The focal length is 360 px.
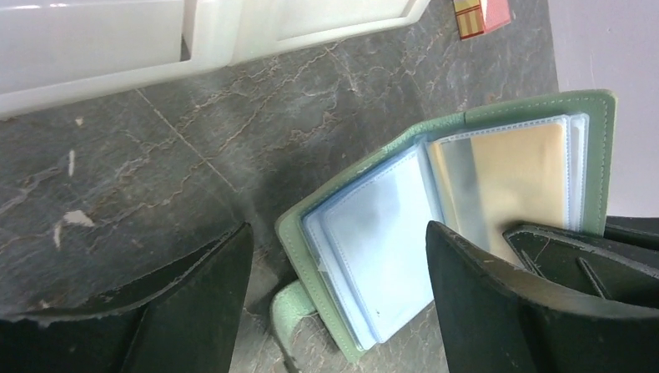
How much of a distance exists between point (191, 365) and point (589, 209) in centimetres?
17.1

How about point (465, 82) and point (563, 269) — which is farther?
point (465, 82)

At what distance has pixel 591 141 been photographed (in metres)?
0.142

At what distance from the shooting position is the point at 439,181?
0.171m

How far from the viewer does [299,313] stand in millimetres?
174

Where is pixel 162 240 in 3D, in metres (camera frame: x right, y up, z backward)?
(-0.060, -0.020, -0.132)

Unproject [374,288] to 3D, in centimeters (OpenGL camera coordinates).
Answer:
(2.1, -4.8, -17.1)

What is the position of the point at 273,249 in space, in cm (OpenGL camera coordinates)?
(-2.5, -2.9, -16.5)

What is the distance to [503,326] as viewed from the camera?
77 mm

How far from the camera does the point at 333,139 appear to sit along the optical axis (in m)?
0.191

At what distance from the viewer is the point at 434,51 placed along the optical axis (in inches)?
10.34

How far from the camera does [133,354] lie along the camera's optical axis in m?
0.066

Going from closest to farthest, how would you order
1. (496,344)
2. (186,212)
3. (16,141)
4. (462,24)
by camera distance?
(496,344)
(16,141)
(186,212)
(462,24)

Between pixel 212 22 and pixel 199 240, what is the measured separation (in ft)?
0.263

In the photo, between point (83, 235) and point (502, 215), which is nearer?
point (83, 235)

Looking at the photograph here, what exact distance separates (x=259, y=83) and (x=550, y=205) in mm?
144

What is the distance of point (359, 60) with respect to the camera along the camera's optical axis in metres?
0.205

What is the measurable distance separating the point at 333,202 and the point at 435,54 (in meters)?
0.175

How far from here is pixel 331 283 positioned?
0.159m

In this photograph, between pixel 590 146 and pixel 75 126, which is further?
pixel 590 146

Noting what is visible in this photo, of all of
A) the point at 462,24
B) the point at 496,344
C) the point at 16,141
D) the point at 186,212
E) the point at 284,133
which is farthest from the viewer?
the point at 462,24

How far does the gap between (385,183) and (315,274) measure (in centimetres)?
5.0

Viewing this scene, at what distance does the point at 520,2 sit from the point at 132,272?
45.9cm
